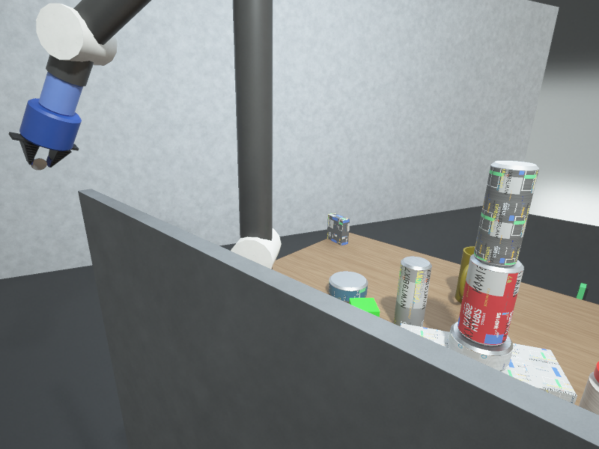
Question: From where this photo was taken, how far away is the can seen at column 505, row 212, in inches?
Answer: 17.1 inches

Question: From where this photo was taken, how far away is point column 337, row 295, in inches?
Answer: 28.9 inches

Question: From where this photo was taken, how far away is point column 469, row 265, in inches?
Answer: 19.4 inches

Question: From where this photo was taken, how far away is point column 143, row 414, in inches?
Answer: 23.4 inches

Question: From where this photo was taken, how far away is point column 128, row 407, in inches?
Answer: 25.8 inches

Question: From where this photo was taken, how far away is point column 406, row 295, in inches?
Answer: 24.1 inches

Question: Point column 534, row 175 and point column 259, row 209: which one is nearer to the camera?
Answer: point column 534, row 175

